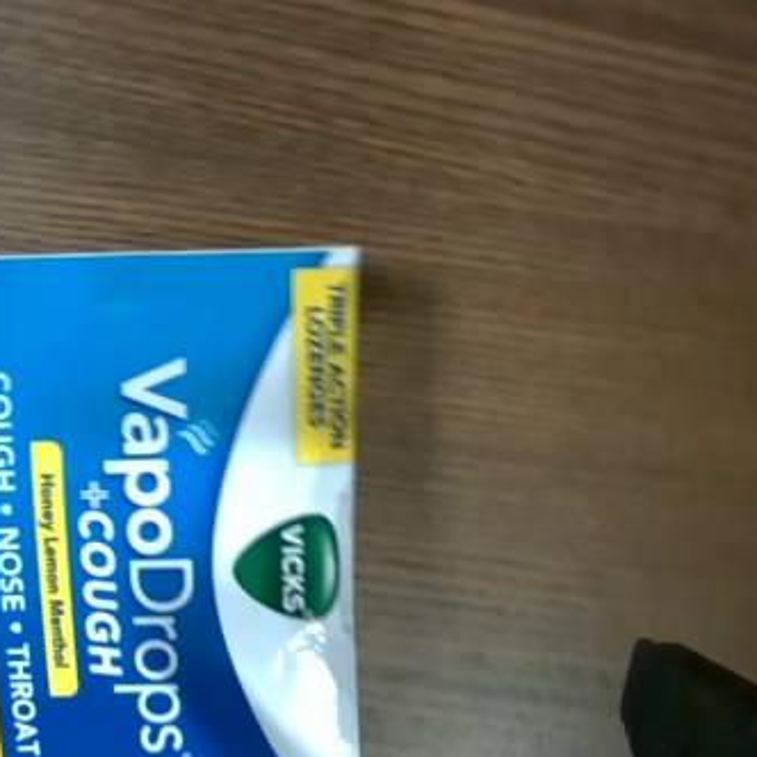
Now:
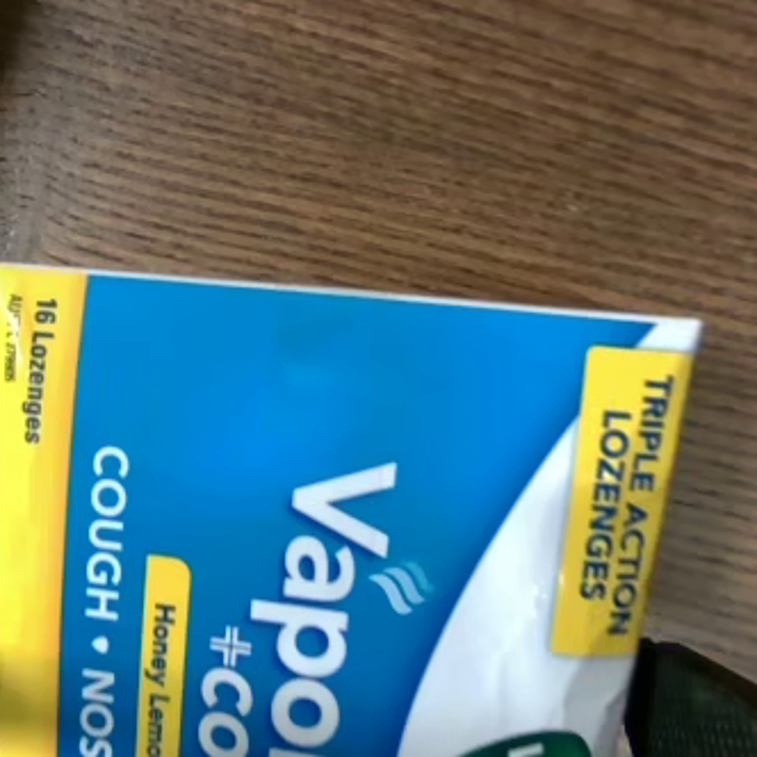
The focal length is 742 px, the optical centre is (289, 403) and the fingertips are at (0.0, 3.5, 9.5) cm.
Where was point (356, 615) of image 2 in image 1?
[173, 460]
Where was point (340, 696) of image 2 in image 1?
[171, 516]
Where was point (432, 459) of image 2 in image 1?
[203, 351]
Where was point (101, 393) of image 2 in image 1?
out of view
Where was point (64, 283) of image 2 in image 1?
out of view
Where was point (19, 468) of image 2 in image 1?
out of view
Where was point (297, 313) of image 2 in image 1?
[107, 270]
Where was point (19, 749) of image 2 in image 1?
out of view
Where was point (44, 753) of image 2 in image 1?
out of view
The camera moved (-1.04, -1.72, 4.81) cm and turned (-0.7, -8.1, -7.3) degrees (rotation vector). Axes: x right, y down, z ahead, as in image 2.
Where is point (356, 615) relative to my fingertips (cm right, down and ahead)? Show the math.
In image 1: (173, 460)
Lens distortion: small
With the camera's turn undone = (173, 460) rotated by (0.7, 8.1, 7.3) degrees = (273, 442)
Shift in y = 442 − 615 = -173 px
Pixels from centre = 442 − 403 = 39 px
Depth = (focal length × move down − pixels from centre × move ahead) / shift = (742 × (-1.72) − 39 × 4.81) / (-173) = (-1276.24 − 187.59) / (-173) = -1463.83 / (-173) = 8.5 cm
Right of the camera = (x − centre x) × depth / focal length = (356 − 289) × 8.5 / 742 = 0.8 cm
Down from the camera = (y − centre y) × depth / focal length = (615 − 403) × 8.5 / 742 = 2.4 cm
Offset = (right, down, depth) − fingertips = (0.8, 2.4, 8.5) − (0.0, 3.5, 9.5) = (0.8, -1.1, -1.0) cm
If I closed now, would that point be between the fingertips? maybe
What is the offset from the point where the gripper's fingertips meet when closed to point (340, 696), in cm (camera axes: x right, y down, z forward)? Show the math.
In image 1: (171, 516)
Lens distortion: small
With the camera's turn undone = (171, 516) rotated by (0.7, 8.1, 7.3) degrees = (264, 496)
Shift in y = 496 − 696 = -200 px
Pixels from centre = 496 − 403 = 93 px
Depth = (focal length × move down − pixels from centre × move ahead) / shift = (742 × (-1.72) − 93 × 4.81) / (-200) = (-1276.24 − 447.33) / (-200) = -1723.57 / (-200) = 8.6 cm
Right of the camera = (x − centre x) × depth / focal length = (340 − 289) × 8.6 / 742 = 0.6 cm
Down from the camera = (y − centre y) × depth / focal length = (696 − 403) × 8.6 / 742 = 3.4 cm
Offset = (right, down, depth) − fingertips = (0.6, 3.4, 8.6) − (0.0, 3.5, 9.5) = (0.6, -0.1, -0.9) cm
If I closed now, would that point be between the fingertips? yes
